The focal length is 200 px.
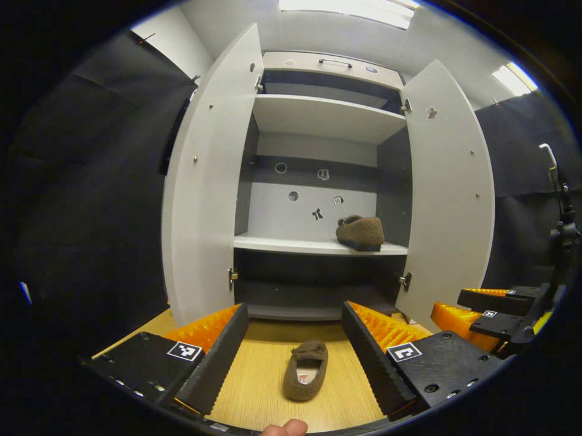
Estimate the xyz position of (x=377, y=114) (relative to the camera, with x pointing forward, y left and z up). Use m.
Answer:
(0.473, -0.259, 0.363)

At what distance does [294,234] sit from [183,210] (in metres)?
0.56

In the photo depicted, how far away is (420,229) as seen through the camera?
0.44 metres

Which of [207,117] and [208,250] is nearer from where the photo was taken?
[207,117]

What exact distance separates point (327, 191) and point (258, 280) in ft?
1.57

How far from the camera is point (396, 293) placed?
52.0 centimetres

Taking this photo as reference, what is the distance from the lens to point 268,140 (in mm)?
696

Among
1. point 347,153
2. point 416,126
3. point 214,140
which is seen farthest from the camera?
point 347,153

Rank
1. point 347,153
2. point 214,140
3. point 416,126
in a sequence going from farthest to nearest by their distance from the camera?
point 347,153, point 416,126, point 214,140

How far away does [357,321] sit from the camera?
11.4 cm

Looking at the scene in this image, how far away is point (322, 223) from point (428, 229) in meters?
0.41

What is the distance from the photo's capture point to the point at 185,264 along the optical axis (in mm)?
212

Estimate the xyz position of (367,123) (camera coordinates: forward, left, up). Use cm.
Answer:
(53.9, -25.1, 36.2)

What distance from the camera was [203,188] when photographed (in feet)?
0.85

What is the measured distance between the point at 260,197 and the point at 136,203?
0.64 metres

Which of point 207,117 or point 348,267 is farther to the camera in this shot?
point 348,267

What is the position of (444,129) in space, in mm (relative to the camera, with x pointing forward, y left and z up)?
(306, -362, 246)

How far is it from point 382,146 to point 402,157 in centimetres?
16.9

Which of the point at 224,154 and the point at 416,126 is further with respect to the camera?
the point at 416,126

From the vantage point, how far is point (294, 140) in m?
0.70

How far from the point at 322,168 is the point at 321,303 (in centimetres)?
55.5

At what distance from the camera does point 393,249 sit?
47.4 centimetres

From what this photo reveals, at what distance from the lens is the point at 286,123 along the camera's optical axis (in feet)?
2.02
